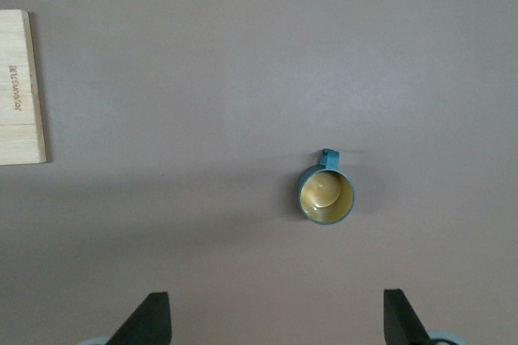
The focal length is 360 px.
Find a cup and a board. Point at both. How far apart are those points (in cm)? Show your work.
Cup: at (326, 190), depth ≈ 60.8 cm
Board: at (22, 133), depth ≈ 57.0 cm
Difference in the image plane ≈ 49.3 cm
Depth difference = 60.8 - 57.0 = 3.8 cm
Straight-line distance = √(difference in the image plane² + depth difference²) = √(49.3² + 3.8²) = 49.4 cm
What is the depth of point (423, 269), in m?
0.64
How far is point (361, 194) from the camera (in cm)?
62.2
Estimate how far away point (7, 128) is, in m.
0.57
